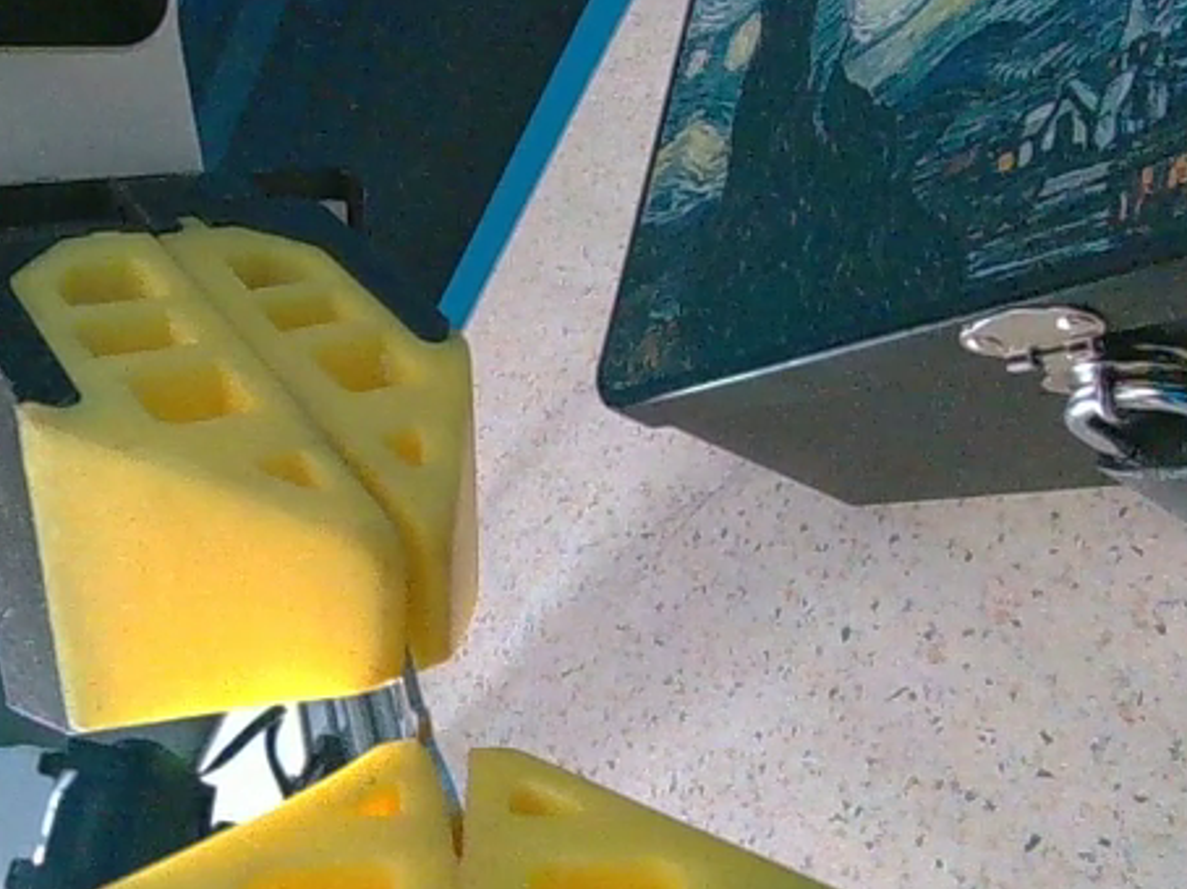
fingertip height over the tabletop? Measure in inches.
6.5 in
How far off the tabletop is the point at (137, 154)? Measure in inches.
8.4 in
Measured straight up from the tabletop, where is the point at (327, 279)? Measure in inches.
7.4 in
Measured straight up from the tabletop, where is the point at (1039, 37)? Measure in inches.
3.5 in
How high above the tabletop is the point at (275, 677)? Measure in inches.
7.3 in
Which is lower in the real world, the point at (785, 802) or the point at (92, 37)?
the point at (785, 802)
